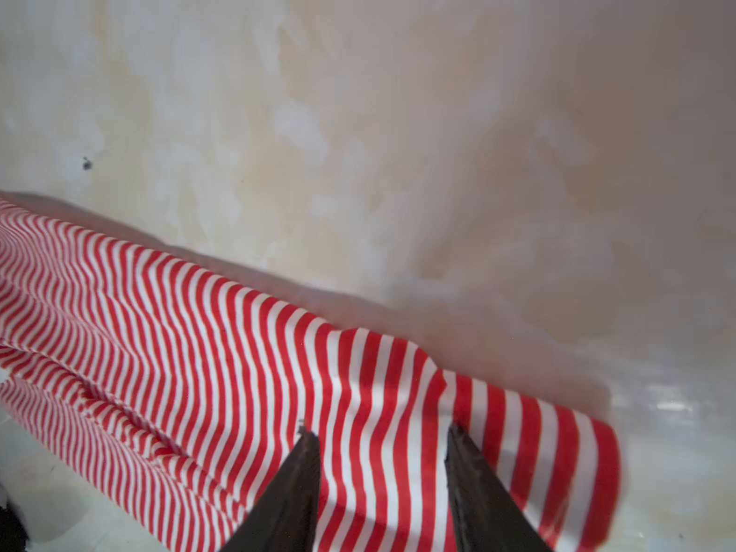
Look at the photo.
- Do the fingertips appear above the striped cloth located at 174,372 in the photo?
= No
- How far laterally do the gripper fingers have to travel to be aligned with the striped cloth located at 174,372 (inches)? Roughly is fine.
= 4 to the left
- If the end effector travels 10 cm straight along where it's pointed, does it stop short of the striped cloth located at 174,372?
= No
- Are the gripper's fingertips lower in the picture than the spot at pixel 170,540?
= No
